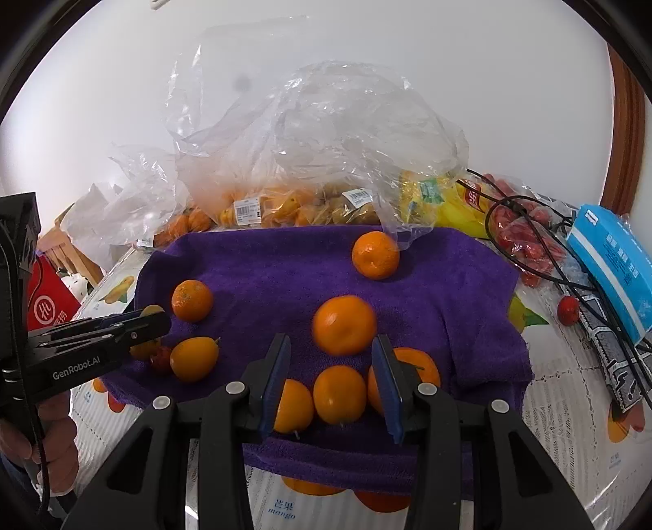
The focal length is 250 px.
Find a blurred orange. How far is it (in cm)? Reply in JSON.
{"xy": [344, 324], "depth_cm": 16.2}
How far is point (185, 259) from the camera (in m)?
0.270
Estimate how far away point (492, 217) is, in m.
0.241
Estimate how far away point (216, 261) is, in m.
0.284
